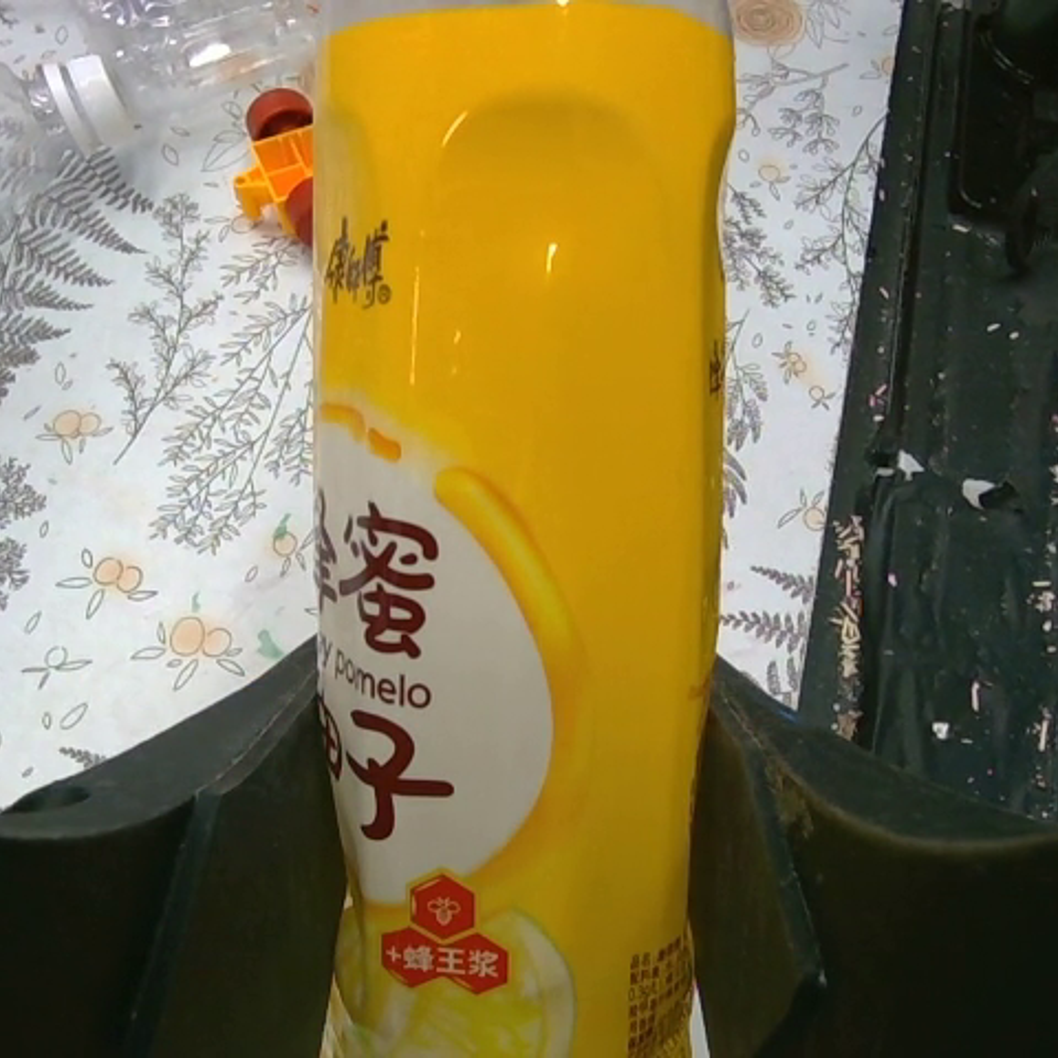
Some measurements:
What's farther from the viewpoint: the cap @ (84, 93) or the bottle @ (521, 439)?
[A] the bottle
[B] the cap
B
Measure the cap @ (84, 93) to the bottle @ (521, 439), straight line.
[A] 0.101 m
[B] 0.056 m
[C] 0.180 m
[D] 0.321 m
D
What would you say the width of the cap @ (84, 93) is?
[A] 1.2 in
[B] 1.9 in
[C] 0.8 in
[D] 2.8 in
C
